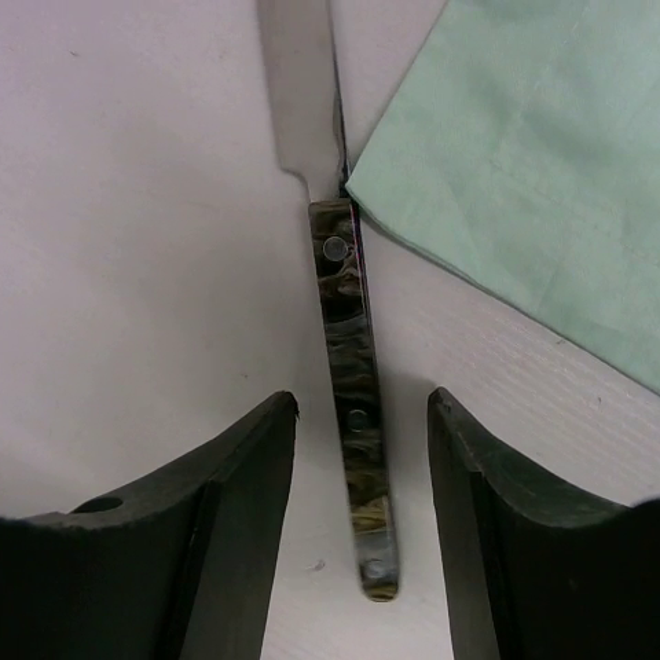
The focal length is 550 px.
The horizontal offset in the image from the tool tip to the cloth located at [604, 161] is 5.9 cm to the right.
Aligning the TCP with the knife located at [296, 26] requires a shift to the left.
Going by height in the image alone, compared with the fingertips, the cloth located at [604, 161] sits higher.
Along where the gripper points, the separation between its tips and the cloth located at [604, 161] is 3.3 cm.
